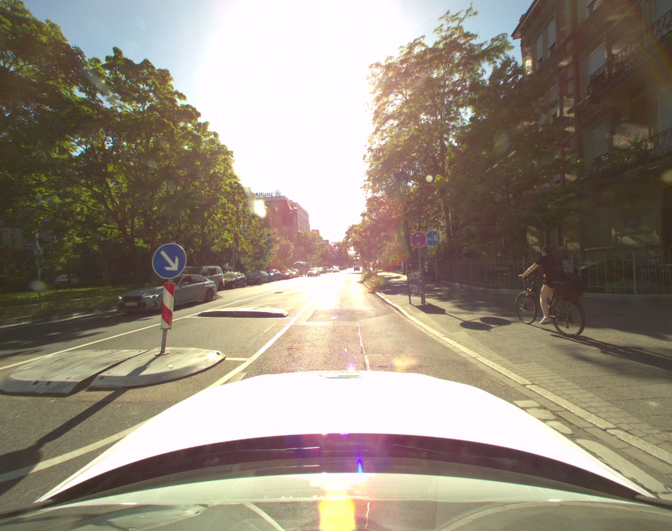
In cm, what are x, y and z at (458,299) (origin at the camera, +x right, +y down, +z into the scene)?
(464, 128, 1039)

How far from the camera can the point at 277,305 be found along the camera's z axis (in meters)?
11.3

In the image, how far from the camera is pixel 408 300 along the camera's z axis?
11.1 m

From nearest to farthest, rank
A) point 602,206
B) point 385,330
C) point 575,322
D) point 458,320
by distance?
point 575,322 < point 385,330 < point 458,320 < point 602,206

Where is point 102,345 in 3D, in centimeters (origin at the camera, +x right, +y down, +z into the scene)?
(-476, 161, 556)

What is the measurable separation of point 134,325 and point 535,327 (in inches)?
405

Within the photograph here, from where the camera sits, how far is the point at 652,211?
34.2 feet

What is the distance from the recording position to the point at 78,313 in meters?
12.0

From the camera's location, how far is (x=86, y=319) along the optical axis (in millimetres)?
9680

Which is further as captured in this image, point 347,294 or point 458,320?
point 347,294

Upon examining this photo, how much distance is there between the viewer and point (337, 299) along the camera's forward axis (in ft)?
42.0

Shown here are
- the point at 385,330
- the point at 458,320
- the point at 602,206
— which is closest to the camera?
the point at 385,330

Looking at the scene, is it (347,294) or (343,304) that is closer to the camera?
(343,304)

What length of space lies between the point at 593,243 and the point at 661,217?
305cm

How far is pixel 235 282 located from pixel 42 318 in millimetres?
13937

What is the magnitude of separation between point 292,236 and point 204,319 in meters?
70.9

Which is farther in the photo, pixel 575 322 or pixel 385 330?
pixel 385 330

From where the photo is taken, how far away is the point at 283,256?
1925 inches

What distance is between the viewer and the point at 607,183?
10.8 m

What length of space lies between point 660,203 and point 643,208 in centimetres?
51

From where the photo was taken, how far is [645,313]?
6.27 metres

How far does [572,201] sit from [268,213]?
61424 millimetres

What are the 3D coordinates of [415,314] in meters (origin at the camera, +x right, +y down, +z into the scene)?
(2.49, 1.53, 8.63)
